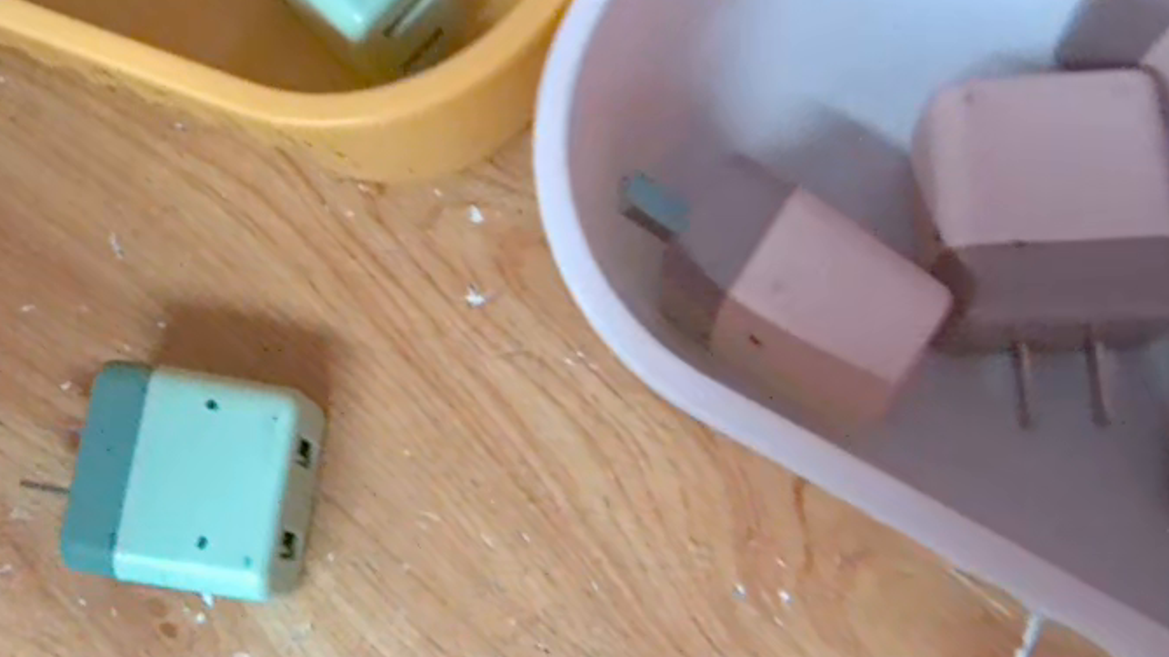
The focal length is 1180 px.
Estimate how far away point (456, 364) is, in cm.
26.0
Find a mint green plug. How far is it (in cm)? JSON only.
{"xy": [193, 479], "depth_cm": 23.7}
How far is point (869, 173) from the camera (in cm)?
24.8
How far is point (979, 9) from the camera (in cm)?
25.2
